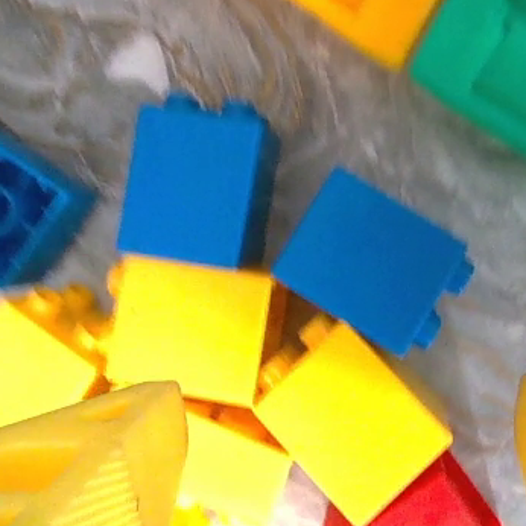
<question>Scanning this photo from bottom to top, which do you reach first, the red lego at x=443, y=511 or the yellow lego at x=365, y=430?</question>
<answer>The red lego.</answer>
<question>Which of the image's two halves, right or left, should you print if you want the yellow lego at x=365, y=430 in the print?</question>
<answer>Right.</answer>
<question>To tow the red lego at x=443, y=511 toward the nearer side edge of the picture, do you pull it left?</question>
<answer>No.</answer>
